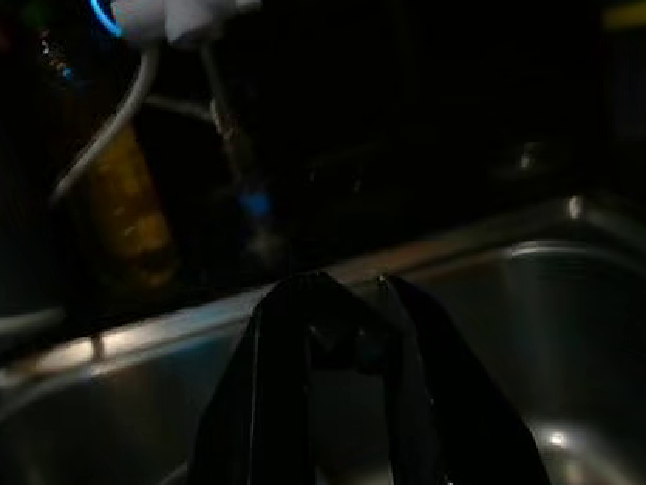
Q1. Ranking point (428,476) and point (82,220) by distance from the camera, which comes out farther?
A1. point (82,220)

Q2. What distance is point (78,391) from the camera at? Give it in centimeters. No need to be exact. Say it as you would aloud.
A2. fifty centimetres

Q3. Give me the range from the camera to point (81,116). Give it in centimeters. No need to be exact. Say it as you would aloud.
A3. fifty-one centimetres

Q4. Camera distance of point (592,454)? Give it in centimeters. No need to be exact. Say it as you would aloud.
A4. fifty centimetres

